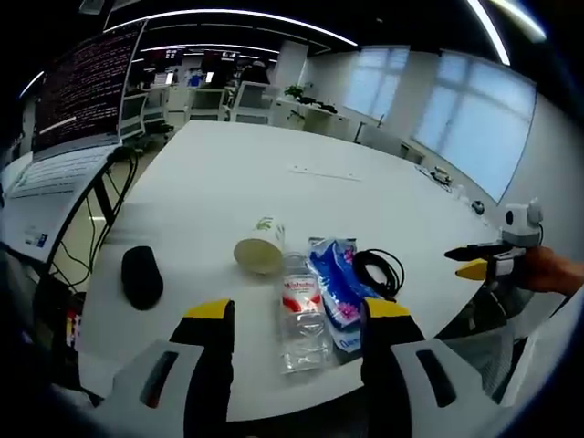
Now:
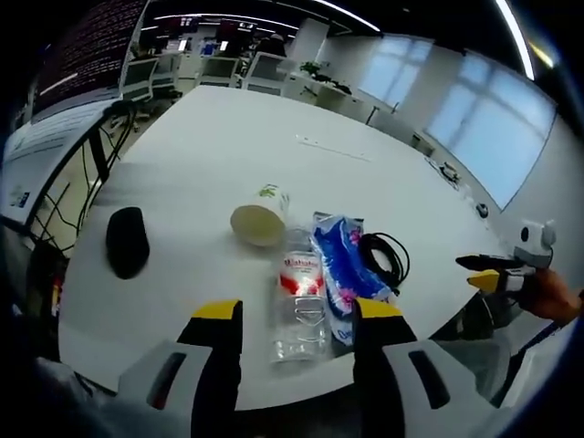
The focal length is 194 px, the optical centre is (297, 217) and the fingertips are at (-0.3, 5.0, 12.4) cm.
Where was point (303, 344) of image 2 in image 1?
[308, 356]
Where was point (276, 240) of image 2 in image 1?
[275, 267]
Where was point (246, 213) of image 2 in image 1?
[247, 245]
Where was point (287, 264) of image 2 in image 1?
[287, 286]
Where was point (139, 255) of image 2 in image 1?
[154, 289]
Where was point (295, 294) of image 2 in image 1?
[296, 311]
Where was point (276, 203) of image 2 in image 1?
[273, 235]
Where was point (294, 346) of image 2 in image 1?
[301, 358]
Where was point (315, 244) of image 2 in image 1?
[311, 266]
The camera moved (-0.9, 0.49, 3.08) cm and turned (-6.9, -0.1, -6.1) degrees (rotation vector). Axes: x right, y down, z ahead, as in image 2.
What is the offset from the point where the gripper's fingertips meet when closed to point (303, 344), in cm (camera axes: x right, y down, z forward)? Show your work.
Same point in image 1: (308, 356)
Lens distortion: too large to triangulate
Estimated depth ≈ 17.9 cm
Right of the camera ≈ 0.7 cm
Down from the camera ≈ 14.0 cm
Offset = (right, down, depth) - fingertips = (0.7, 14.0, 17.9) - (-0.3, 5.0, 12.4) = (1.0, 9.0, 5.5) cm
Would closing now pinch that exact spot? no
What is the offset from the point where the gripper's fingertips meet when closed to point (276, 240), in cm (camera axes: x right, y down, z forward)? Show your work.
Same point in image 1: (275, 267)
Lens distortion: small
Corrected for the turn = (275, 267) rotated by (6.9, 0.1, 6.1) degrees = (272, 240)
Parallax in x = 272 - 276 = -4 px, too small to triangulate
Estimated depth ≈ 24.5 cm
Right of the camera ≈ -2.8 cm
Down from the camera ≈ 3.0 cm
Offset = (right, down, depth) - fingertips = (-2.8, 3.0, 24.5) - (-0.3, 5.0, 12.4) = (-2.5, -2.0, 12.1) cm
Would closing now pinch that exact spot? no
